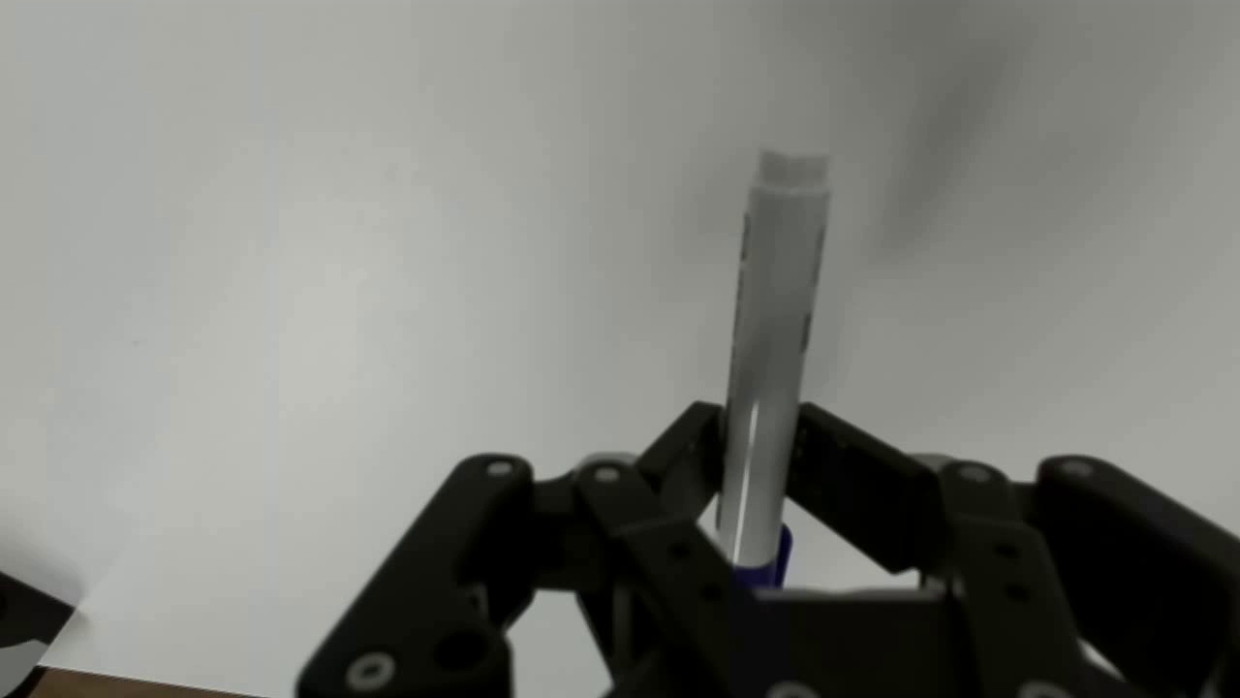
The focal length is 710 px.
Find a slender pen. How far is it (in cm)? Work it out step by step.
Position in the image: (774, 340)
Endpoints: (731, 355), (804, 364)
Span in the image = √((804 − 731)² + (364 − 355)²) = 74 px
True span ≈ 1.5 cm
Depth = focal length × true span / span in the image = 710 × 1.5 / 74 = 14.4 cm
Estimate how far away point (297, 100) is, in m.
0.219
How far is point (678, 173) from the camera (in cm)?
23.2
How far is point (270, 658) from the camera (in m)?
0.438
